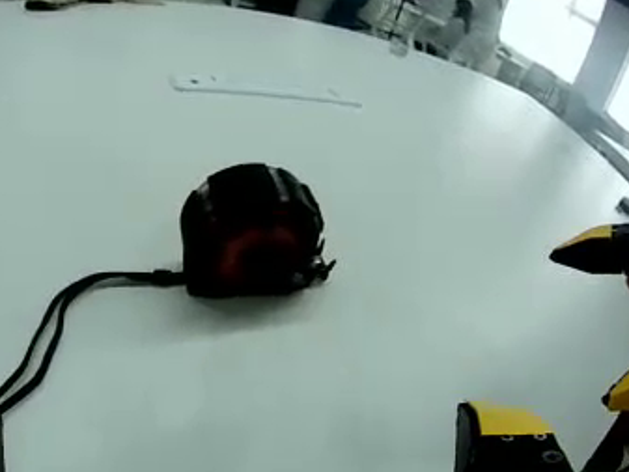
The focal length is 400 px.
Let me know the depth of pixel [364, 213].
38.8 cm
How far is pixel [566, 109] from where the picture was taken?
419.7 cm
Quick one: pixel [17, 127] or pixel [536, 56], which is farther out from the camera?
pixel [536, 56]
